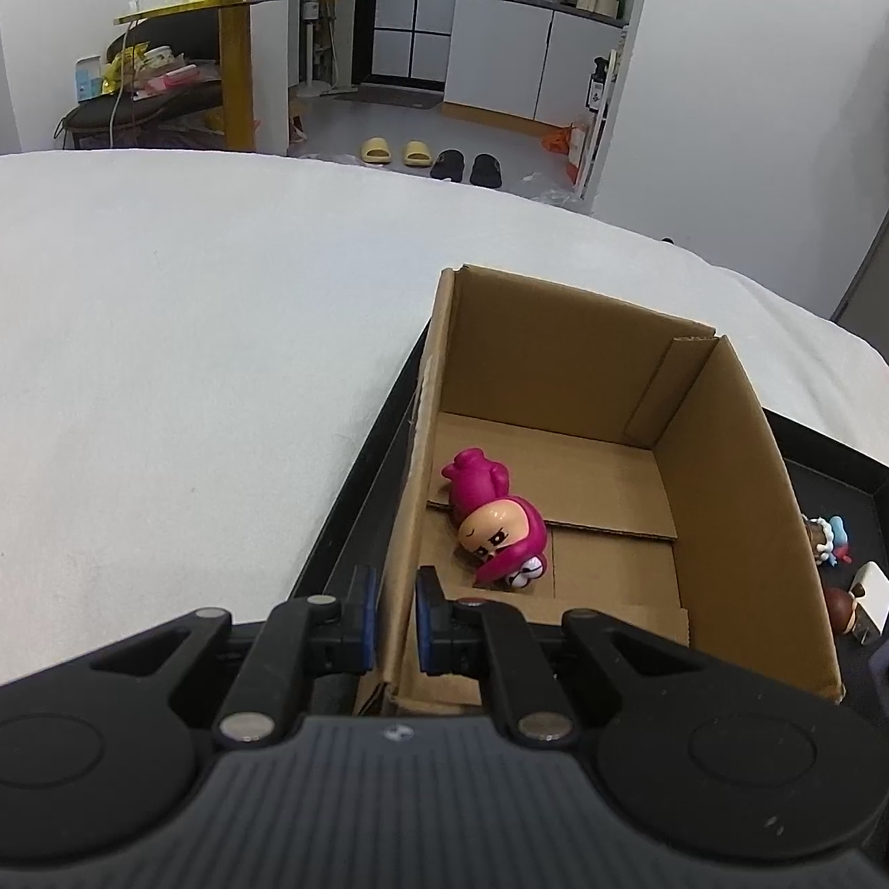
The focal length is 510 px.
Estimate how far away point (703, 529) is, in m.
0.22
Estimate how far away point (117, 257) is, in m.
0.41
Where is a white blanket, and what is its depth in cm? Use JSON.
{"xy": [126, 371], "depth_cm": 31.5}
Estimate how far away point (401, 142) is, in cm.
185.8
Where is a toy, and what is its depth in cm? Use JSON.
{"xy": [502, 529], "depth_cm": 21.2}
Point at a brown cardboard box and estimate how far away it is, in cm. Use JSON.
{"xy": [620, 418], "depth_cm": 26.6}
